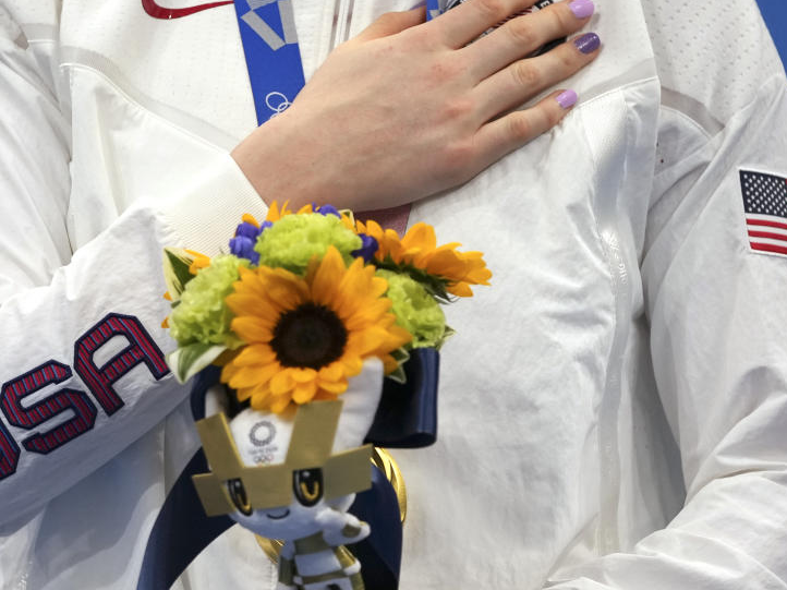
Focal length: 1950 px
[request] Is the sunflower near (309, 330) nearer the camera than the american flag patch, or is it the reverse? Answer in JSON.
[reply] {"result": "sunflower"}
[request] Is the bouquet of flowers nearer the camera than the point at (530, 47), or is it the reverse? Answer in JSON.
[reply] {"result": "bouquet of flowers"}
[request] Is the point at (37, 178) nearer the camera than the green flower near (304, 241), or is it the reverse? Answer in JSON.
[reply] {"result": "green flower near (304, 241)"}
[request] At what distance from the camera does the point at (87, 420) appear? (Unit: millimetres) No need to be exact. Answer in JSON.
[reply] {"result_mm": 1139}
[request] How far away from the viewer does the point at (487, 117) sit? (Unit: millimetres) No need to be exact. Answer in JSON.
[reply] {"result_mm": 1234}
